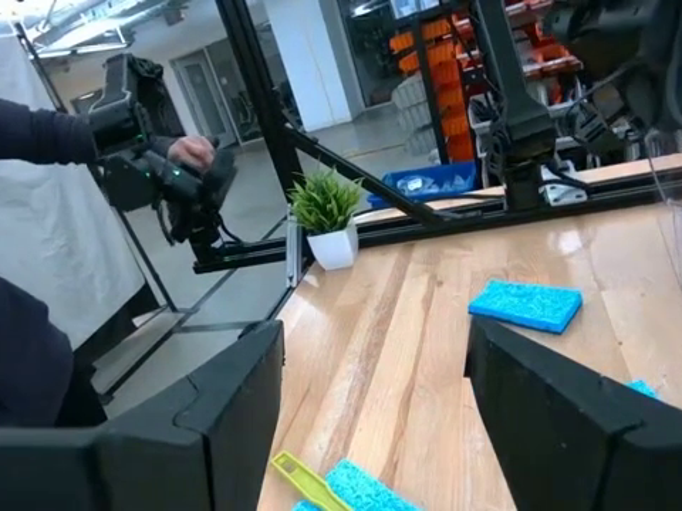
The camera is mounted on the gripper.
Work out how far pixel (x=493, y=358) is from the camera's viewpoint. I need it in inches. 3.6 inches from the camera.
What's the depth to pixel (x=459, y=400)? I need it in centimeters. It's about 42.5 centimeters away.
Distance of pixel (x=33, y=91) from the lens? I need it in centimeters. Estimated at 224.2 centimeters.
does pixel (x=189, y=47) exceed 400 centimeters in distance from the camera yes
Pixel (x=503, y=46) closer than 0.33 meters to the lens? no
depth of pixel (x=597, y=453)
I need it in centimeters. Maybe 6.2 centimeters.
